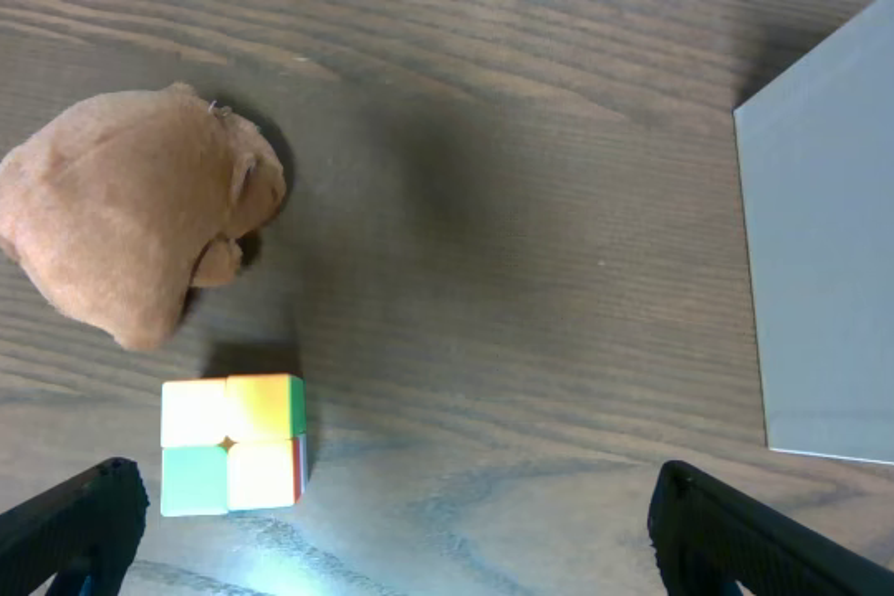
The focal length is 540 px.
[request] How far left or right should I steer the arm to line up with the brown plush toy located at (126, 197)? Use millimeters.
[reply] left: 91 mm
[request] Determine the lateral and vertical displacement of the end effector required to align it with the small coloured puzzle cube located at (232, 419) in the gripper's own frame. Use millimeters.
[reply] left: 59 mm; down: 58 mm
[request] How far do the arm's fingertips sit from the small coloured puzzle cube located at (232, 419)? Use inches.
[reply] ~5 in
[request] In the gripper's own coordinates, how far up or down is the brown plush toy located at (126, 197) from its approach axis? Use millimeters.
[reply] up: 22 mm
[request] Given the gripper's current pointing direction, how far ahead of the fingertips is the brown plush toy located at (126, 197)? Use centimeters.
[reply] ~11 cm
